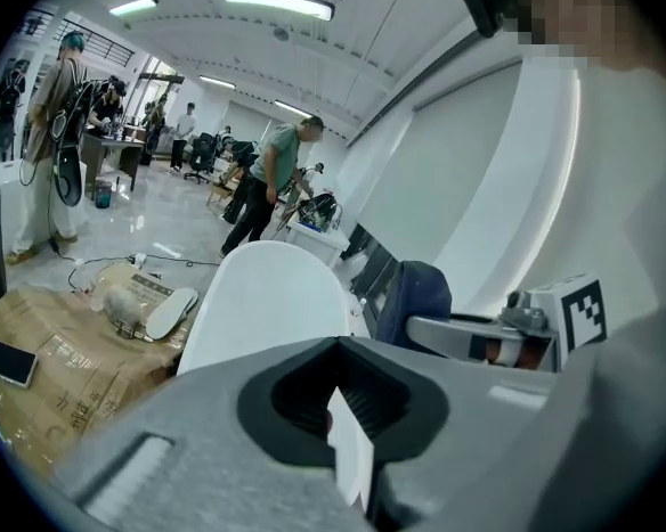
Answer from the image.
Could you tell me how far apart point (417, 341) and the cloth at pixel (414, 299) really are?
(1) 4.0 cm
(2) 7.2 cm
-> (1) 4.0 cm
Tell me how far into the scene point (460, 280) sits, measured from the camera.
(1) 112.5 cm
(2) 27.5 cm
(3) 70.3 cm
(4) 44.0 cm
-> (4) 44.0 cm
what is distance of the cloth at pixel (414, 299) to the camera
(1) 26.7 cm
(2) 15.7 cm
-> (2) 15.7 cm
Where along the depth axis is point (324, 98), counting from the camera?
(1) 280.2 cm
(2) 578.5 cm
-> (1) 280.2 cm
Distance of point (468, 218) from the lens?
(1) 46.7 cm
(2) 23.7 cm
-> (1) 46.7 cm
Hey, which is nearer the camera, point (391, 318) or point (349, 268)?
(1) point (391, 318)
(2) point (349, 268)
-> (1) point (391, 318)
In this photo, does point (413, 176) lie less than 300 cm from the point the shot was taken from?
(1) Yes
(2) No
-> (1) Yes
